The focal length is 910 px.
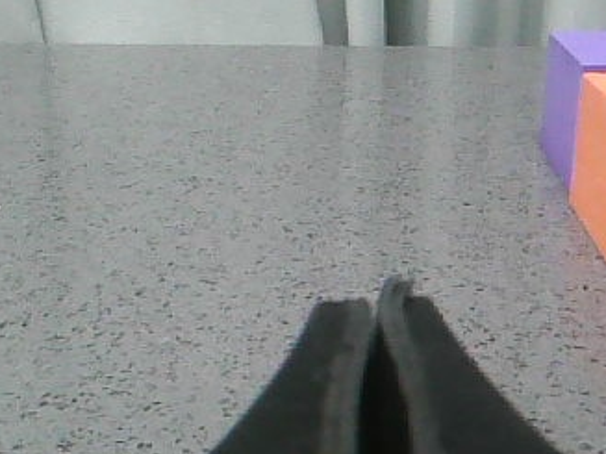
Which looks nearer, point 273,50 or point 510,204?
point 510,204

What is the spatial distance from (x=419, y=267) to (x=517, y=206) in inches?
2.88

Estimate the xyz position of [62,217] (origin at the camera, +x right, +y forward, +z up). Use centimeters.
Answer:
(-10.0, 38.8, 0.4)

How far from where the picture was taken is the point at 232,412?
0.871ft

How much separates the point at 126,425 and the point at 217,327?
53 millimetres

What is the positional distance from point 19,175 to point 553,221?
24.4 centimetres

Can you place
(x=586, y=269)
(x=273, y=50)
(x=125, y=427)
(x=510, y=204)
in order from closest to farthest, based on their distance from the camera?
(x=125, y=427)
(x=586, y=269)
(x=510, y=204)
(x=273, y=50)

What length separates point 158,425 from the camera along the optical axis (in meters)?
0.262

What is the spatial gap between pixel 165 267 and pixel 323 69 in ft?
0.890

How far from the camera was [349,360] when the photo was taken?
0.102m

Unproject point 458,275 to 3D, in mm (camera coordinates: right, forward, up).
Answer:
(57, 334, -18)

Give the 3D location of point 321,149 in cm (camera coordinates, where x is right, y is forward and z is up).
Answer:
(0.9, 45.5, 3.9)

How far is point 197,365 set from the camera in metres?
0.287

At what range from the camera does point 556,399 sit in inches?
10.44

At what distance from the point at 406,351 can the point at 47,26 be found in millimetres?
607

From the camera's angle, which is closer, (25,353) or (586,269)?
(25,353)

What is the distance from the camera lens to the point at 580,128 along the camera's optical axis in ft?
1.212

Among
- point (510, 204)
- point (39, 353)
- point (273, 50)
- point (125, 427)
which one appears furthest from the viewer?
point (273, 50)

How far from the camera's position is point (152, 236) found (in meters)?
0.372

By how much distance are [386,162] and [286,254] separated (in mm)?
105

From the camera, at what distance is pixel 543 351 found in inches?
11.32

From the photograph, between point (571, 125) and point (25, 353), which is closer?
point (25, 353)

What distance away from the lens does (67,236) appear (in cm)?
37.4
